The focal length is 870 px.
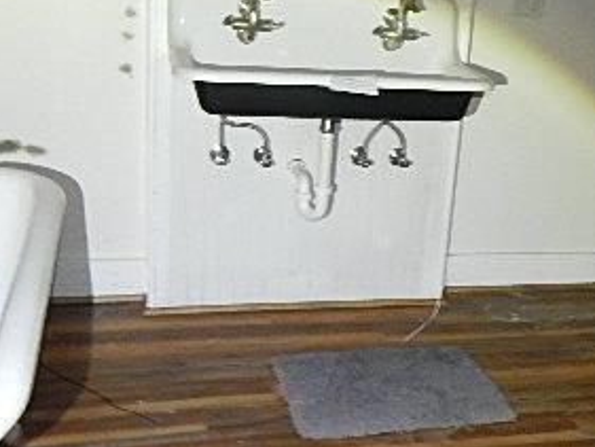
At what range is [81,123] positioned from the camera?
2983mm

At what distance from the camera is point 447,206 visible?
10.7 feet

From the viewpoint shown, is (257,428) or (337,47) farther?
(337,47)

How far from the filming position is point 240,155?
3.06 meters

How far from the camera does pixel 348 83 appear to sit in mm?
2540

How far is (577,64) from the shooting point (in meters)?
3.21

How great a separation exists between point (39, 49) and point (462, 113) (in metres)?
1.36

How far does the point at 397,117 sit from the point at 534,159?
87cm

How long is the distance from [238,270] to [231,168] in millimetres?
370

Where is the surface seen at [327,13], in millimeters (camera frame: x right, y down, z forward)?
(105, -711, 2956)

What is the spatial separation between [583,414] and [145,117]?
171cm

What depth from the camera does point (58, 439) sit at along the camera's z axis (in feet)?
7.75

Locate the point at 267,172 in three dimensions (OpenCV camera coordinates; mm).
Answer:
(-96, -178, 3090)

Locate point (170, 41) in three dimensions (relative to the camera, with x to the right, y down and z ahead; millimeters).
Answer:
(-392, -576, 2827)

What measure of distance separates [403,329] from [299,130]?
2.61 feet

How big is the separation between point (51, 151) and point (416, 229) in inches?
51.0

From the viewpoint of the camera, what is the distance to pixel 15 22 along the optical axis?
2.85 m

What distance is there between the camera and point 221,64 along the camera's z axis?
9.08ft

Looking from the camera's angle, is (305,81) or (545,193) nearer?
(305,81)

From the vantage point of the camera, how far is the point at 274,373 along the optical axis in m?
2.72
